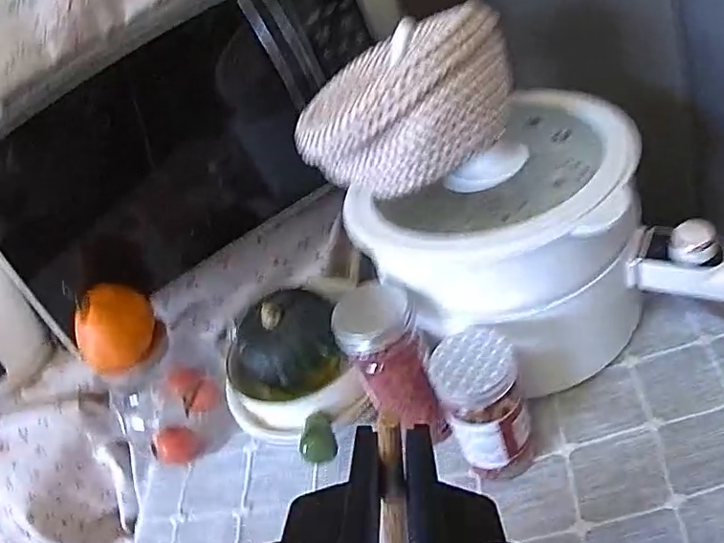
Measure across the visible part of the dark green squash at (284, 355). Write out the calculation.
Physical size ≈ 9.6 cm
Edge pixels: (270, 293), (294, 397)
Apparent size = sqrt((294 - 270)^2 + (397 - 293)^2) = 107 px
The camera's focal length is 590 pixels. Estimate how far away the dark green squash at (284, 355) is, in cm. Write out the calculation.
Depth = focal length * physical size / apparent size = 590 * 9.6 / 107 = 52.9 cm
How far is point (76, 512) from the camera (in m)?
0.657
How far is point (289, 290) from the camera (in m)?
0.539
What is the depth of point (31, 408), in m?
0.601
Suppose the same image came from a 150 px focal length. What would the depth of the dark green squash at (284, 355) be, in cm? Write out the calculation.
Depth = focal length * physical size / apparent size = 150 * 9.6 / 107 = 13.5 cm
